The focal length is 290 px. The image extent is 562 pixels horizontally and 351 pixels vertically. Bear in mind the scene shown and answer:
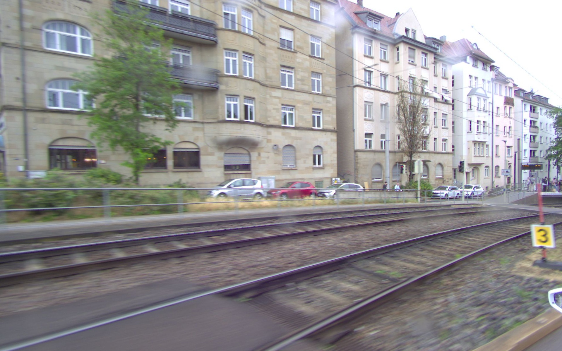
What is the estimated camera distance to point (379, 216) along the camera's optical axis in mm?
13509

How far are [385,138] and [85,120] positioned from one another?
984 inches

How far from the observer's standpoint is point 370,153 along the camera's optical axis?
32083 mm

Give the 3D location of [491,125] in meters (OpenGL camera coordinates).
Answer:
(34.70, 8.29, -47.95)

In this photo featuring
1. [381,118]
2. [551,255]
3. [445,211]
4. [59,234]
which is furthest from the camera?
[381,118]

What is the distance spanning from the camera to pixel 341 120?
106ft

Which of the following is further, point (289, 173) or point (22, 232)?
point (289, 173)

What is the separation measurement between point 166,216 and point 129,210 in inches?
50.5

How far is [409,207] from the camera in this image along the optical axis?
53.9ft

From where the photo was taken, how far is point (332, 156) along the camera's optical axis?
95.5 ft

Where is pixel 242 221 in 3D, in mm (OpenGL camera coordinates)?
(-1335, -1385, -9448)

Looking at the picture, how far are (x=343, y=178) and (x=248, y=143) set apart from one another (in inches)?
528

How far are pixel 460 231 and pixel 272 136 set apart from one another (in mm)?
17828

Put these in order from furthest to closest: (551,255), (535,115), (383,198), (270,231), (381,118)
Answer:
1. (535,115)
2. (381,118)
3. (383,198)
4. (270,231)
5. (551,255)

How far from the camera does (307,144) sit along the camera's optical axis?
89.9ft

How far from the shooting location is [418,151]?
1386 inches

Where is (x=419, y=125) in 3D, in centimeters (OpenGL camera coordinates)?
(1348, 494, -2859)

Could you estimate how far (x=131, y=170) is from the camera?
15843 mm

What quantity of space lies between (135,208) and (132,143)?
6609 mm

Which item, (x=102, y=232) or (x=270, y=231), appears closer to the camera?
(x=102, y=232)

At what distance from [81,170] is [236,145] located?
10.5 meters

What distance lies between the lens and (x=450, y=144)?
161 feet

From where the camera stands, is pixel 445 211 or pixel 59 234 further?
pixel 445 211
